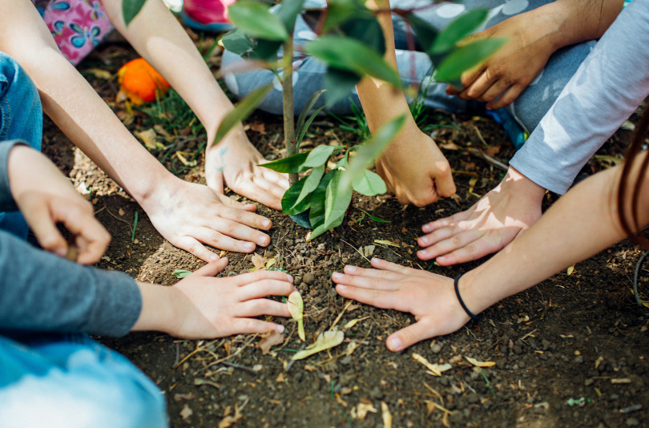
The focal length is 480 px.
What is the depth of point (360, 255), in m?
0.482
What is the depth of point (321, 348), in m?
0.413
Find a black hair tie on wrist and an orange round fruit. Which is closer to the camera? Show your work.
Black hair tie on wrist: pixel (461, 301), depth ≈ 42.2 cm
Orange round fruit: pixel (141, 82), depth ≈ 67.1 cm
Compare the depths: 42.2 < 67.1
Closer: black hair tie on wrist
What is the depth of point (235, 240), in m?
0.485
